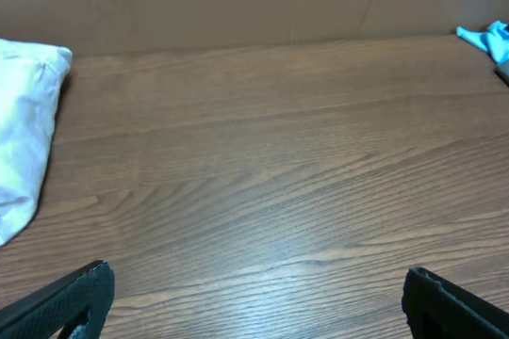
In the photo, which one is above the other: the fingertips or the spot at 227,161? The spot at 227,161 appears above the fingertips in the photo.
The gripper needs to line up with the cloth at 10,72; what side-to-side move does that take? 28.6cm to the left, more or less.
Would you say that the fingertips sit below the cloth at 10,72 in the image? Yes.
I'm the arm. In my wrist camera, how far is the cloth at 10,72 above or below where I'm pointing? 2.1cm up relative to the gripper axis.
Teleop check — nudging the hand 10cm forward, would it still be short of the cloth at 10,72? yes
